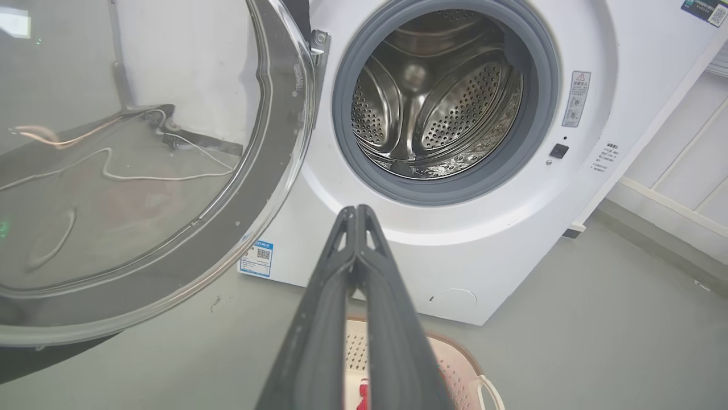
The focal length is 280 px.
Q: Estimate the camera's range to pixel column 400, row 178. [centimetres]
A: 53.6 centimetres
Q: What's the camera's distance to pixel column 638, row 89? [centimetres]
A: 37.8 centimetres
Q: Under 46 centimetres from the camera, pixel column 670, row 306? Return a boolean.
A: false
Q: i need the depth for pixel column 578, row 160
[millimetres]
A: 451 millimetres
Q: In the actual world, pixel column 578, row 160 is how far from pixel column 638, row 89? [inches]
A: 4.9 inches
